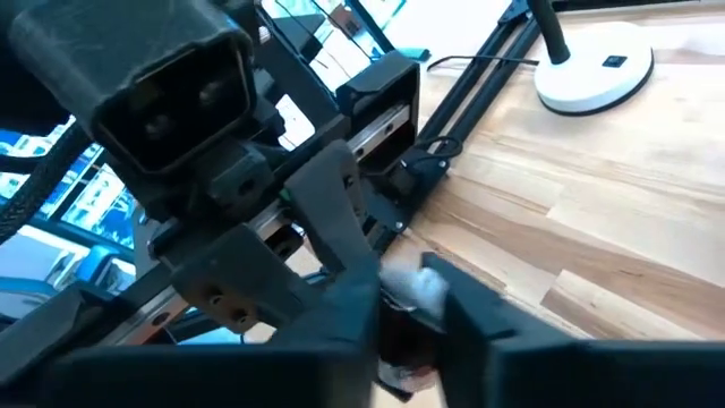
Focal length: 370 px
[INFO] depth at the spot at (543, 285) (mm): 381
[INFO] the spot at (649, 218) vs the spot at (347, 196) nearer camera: spot at (347, 196)
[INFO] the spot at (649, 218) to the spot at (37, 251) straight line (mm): 3441
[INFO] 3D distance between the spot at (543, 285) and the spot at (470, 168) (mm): 200
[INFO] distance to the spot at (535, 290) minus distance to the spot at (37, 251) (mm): -2188
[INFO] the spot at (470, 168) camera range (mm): 524
